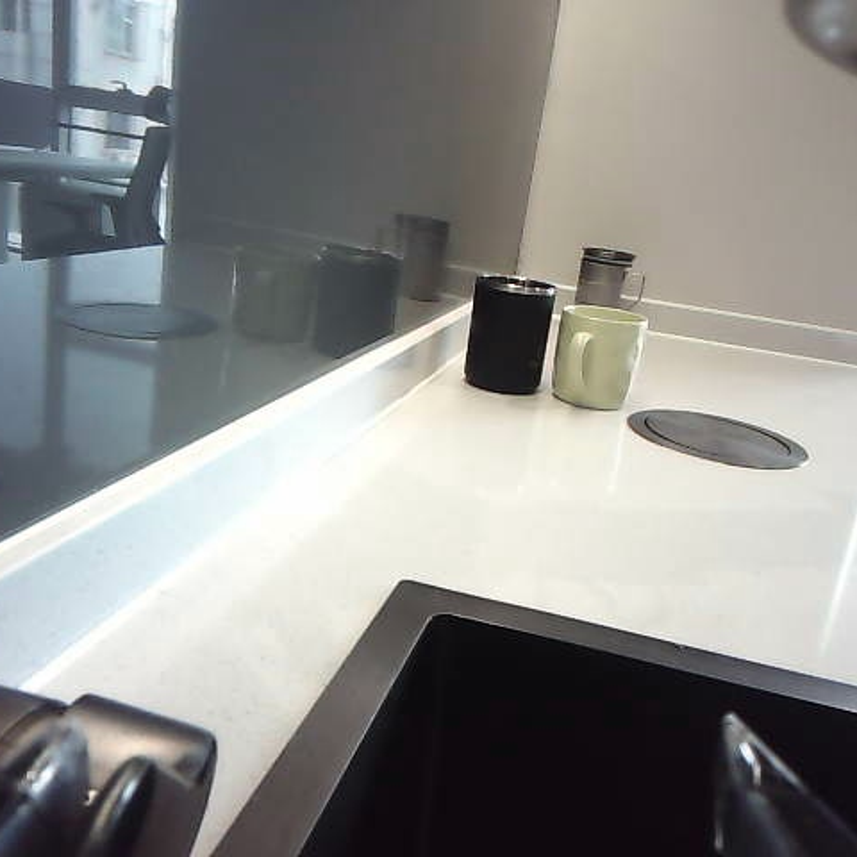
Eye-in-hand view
- When listing objects in order starting from the image's right edge, does the faucet come after or before the gripper?
a. before b. after
- b.
- If you counted objects on each side of the photo's vertical midline, which side's count, right or left, would include the faucet?
a. right b. left
- b.
